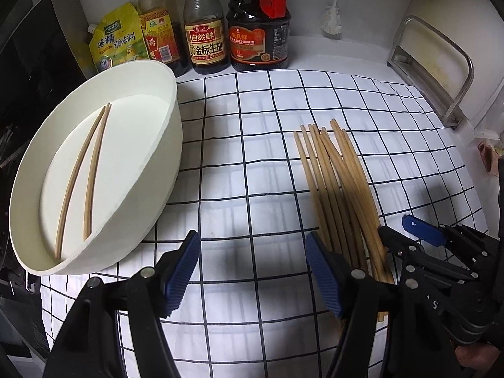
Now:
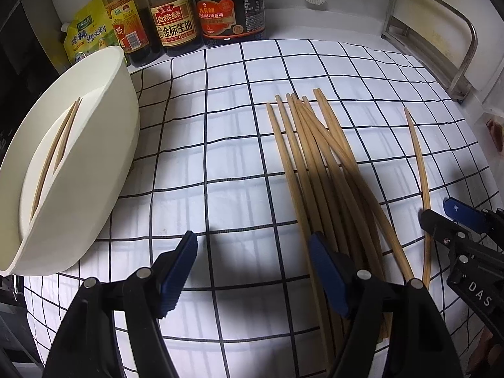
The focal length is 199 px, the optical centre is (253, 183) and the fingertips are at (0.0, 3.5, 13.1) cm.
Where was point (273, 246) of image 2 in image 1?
[302, 247]
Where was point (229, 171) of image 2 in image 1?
[266, 187]
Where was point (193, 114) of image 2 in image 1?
[230, 135]
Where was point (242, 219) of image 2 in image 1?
[278, 226]
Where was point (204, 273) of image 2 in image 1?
[248, 267]
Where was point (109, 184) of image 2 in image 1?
[162, 192]
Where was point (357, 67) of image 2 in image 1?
[365, 100]
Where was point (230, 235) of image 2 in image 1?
[268, 237]
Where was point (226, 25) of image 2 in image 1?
[256, 52]
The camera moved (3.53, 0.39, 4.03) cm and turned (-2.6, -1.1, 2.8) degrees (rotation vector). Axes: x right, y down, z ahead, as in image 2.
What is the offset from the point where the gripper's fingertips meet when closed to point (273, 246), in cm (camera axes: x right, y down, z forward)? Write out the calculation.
Match in image 1: (302, 247)
Lens distortion: too large to triangulate
Depth by eye ≈ 12.9 cm
Right of the camera ≈ 1.4 cm
Down from the camera ≈ 4.2 cm
Offset = (right, down, depth) - fingertips = (1.4, 4.2, 12.9) - (0.0, 3.5, 13.1) = (1.4, 0.7, -0.2) cm
If I closed now, would that point be between the fingertips? yes
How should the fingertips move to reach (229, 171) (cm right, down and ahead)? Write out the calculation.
Match in image 1: (266, 187)
Lens distortion: small
Corrected for the turn = (266, 187) rotated by (2.6, 1.1, -2.8) degrees = (270, 177)
Shift in x = 270 - 229 = 41 px
Pixels from centre = 270 - 253 = 17 px
Depth = (focal length · move right - pixels from centre · move ahead) / shift = (199 · 3.53 - 17 · 4.03) / 41 = (702.47 - 68.51) / 41 = 633.96 / 41 = 15.5 cm
Right of the camera = (x - centre x) · depth / focal length = (229 - 253) · 15.5 / 199 = -1.9 cm
Down from the camera = (y - centre y) · depth / focal length = (171 - 183) · 15.5 / 199 = -0.9 cm
Offset = (right, down, depth) - fingertips = (-1.9, -0.9, 15.5) - (0.0, 3.5, 13.1) = (-1.9, -4.4, 2.4) cm
If I closed now, would that point be between the fingertips? no
